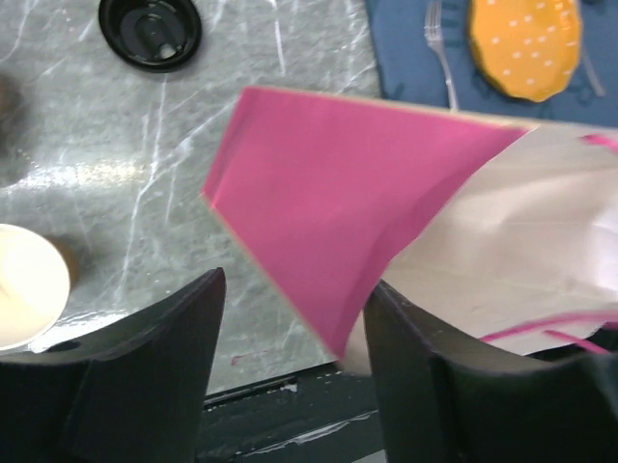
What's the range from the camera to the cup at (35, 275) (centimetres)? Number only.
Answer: 27.5
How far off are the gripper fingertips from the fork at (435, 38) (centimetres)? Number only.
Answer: 44.8
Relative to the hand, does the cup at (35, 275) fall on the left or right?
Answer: left
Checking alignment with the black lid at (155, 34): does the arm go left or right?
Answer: left
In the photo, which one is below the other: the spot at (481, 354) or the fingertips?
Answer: the spot at (481, 354)
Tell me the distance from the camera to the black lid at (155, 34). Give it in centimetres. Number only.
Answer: 36.3
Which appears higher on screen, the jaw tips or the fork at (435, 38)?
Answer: the fork at (435, 38)
